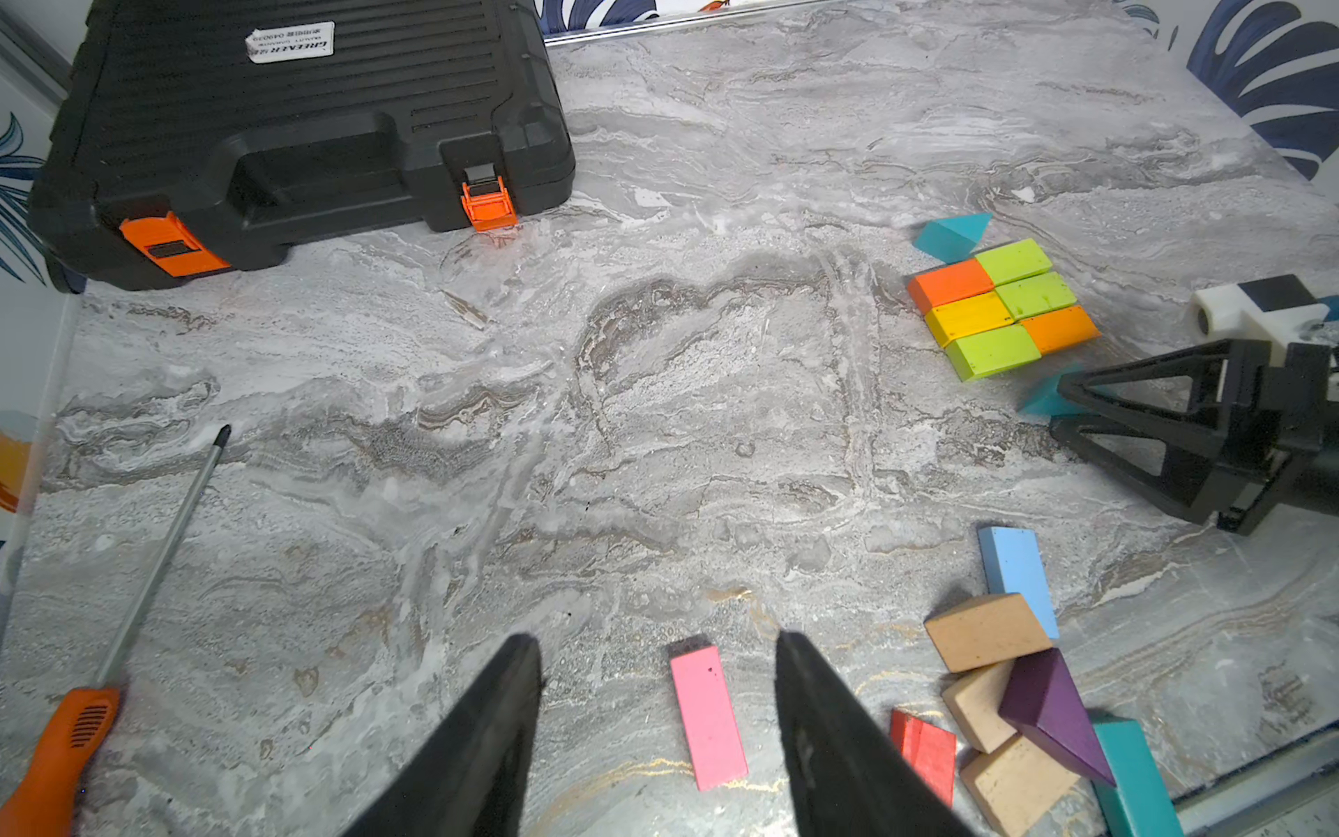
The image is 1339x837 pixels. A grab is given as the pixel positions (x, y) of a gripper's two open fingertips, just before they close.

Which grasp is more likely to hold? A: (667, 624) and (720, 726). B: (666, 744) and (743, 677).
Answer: B

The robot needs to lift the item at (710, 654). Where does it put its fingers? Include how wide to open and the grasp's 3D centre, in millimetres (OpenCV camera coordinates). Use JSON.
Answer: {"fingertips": [[664, 725], [746, 698]], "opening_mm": 50, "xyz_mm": [27, 172, 271]}

